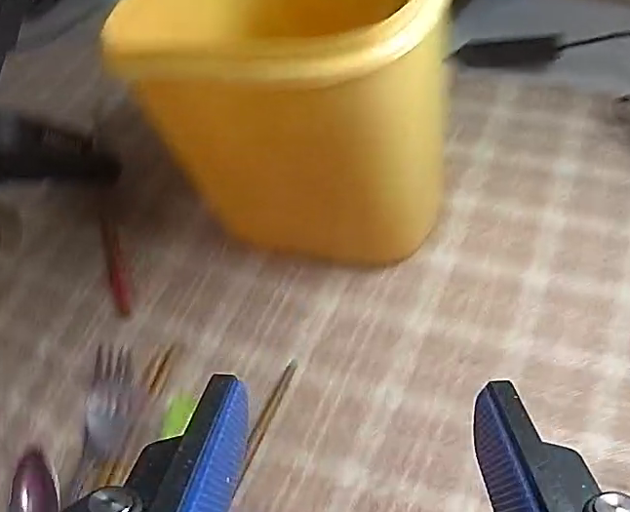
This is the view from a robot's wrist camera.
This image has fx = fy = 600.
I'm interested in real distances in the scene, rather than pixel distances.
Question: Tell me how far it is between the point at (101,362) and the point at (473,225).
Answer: The 3D distance between the point at (101,362) and the point at (473,225) comes to 0.212 m.

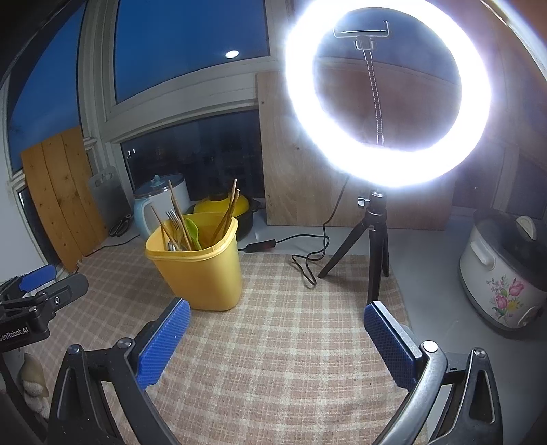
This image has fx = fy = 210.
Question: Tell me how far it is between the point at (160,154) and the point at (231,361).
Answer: The 3D distance between the point at (160,154) and the point at (231,361) comes to 0.698 m.

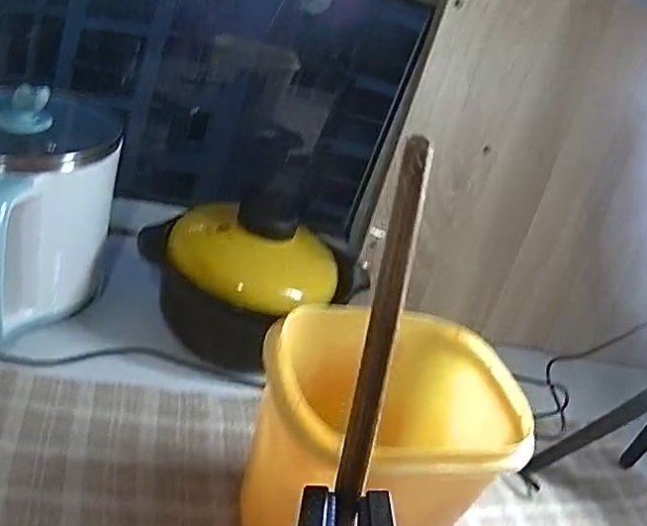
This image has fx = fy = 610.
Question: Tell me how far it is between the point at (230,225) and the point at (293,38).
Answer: The 3D distance between the point at (230,225) and the point at (293,38) comes to 0.223 m.

